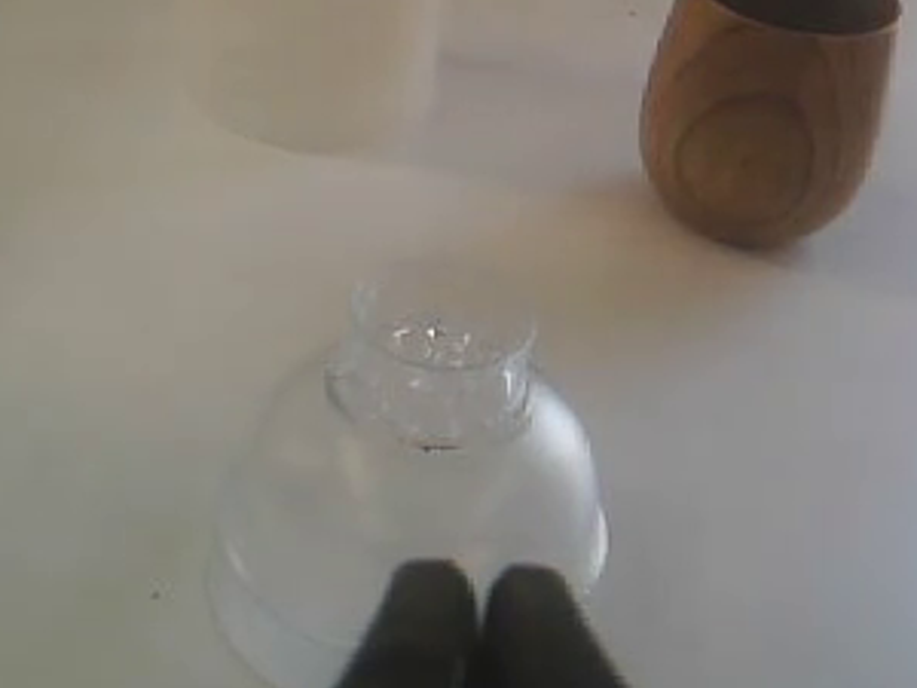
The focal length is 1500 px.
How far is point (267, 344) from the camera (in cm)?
41.6
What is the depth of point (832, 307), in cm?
46.5
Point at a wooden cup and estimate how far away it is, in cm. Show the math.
Location: (768, 68)
Edge pixels: (651, 68), (879, 125)
Size in pixels = sqrt((879 - 651)^2 + (125 - 68)^2) = 235 px
Physical size: about 7.1 cm
Depth = focal length * physical size / size in pixels = 1500 * 7.1 / 235 = 45.3 cm
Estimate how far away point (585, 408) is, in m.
0.409
